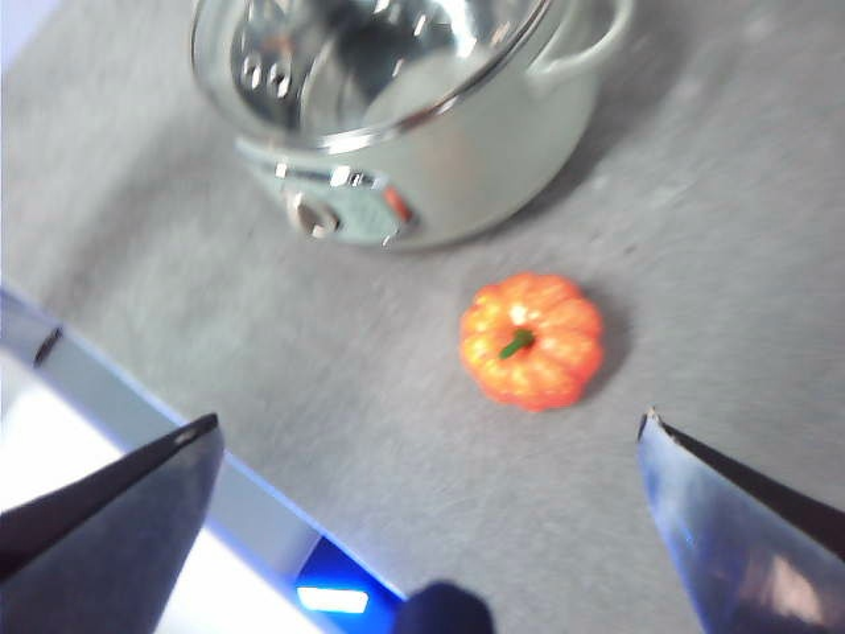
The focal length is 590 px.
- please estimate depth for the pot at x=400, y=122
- 30.1 cm
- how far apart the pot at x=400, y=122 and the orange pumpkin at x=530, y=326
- 12.9 cm
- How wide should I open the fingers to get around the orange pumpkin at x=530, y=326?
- 7.7 cm
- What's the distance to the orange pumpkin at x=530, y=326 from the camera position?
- 33.1 cm
